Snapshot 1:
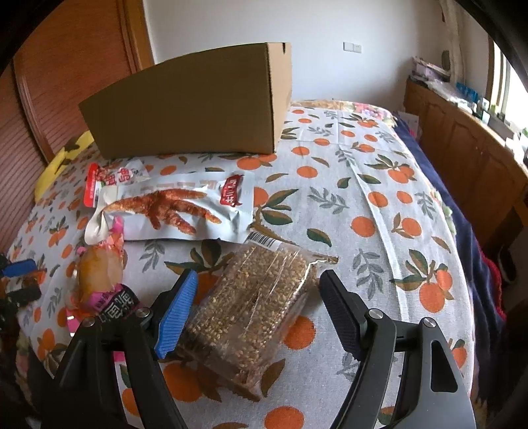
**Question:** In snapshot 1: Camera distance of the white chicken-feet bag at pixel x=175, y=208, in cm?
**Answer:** 15.1

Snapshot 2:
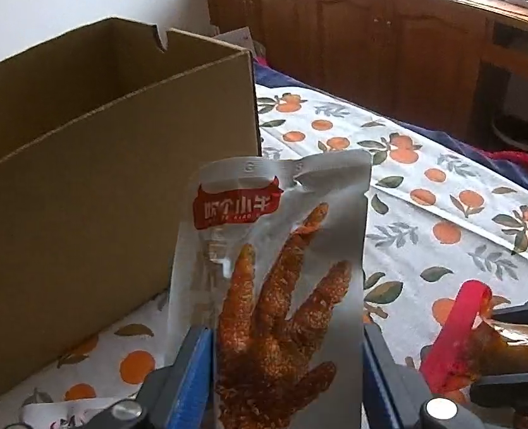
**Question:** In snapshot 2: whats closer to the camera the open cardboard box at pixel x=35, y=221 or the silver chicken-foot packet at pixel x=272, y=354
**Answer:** silver chicken-foot packet

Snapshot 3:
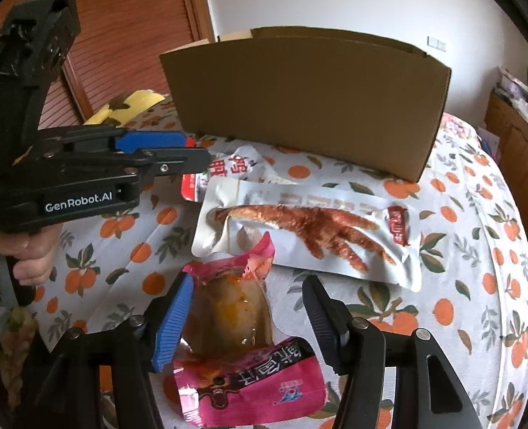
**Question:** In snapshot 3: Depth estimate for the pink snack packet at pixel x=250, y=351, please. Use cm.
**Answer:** 9.0

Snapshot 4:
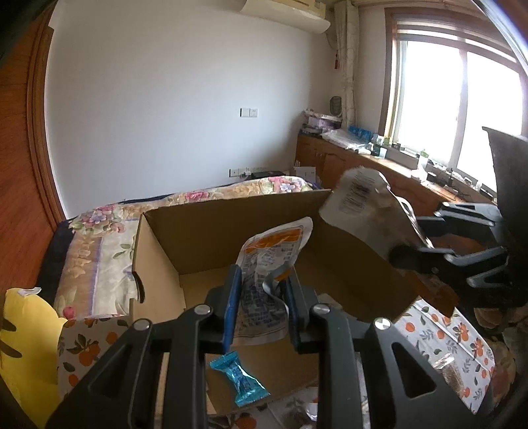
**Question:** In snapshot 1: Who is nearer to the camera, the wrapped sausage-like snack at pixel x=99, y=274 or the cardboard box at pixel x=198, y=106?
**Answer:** wrapped sausage-like snack

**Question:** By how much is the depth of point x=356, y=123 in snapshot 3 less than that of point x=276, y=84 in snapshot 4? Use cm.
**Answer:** 146.9

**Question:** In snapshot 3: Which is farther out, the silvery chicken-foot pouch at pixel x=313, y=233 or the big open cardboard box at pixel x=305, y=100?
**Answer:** big open cardboard box

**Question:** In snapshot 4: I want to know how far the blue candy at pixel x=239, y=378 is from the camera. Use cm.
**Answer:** 16.6

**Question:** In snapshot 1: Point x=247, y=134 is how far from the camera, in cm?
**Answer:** 20.1

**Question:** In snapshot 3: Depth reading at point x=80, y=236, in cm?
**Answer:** 18.0

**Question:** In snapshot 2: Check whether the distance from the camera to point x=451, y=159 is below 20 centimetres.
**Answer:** No

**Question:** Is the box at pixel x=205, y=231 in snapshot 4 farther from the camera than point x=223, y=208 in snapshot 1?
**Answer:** Yes

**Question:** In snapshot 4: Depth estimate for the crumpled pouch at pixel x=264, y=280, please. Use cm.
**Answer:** 10.5

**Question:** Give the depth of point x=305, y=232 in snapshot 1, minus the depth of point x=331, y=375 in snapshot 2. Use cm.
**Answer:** 4.2

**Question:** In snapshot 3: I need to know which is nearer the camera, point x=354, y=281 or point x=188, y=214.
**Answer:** point x=354, y=281

